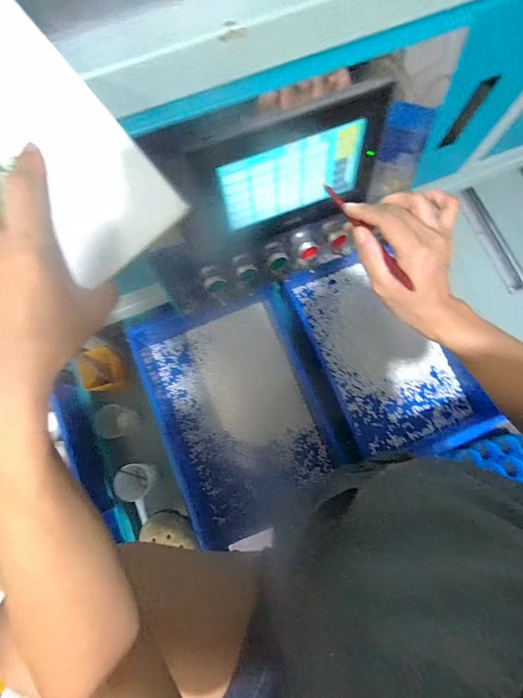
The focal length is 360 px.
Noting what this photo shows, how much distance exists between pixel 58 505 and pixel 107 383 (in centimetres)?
53.5

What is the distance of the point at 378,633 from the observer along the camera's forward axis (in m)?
0.234

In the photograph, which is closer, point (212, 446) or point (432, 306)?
point (432, 306)

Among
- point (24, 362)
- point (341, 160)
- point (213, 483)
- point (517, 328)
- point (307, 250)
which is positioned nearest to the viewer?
point (24, 362)

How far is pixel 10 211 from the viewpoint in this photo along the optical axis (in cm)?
21.5

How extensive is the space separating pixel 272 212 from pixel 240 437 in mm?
445

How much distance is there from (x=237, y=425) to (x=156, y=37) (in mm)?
588

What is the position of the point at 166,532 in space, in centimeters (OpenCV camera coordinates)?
(-15.6, 30.3, 59.6)

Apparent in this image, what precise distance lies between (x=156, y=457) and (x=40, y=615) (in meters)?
0.560

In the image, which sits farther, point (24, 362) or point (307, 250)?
point (307, 250)

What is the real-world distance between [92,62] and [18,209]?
0.393 ft

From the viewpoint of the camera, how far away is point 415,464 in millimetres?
380

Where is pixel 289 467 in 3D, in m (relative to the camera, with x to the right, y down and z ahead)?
(0.053, 0.225, 0.688)

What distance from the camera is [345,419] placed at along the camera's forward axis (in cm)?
70.5

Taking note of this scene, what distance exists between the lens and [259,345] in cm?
73.9

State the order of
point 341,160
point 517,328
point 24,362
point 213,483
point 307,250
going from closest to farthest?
point 24,362 < point 341,160 < point 307,250 < point 213,483 < point 517,328

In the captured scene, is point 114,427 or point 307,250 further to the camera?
point 114,427

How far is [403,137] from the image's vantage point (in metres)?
0.396

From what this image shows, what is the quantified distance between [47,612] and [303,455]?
0.519 metres

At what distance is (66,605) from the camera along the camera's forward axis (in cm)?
21.8

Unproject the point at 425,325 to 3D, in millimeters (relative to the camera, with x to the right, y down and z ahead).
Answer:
(157, -23, 346)

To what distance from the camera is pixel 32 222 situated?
0.717 ft

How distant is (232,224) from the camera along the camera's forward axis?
398 mm
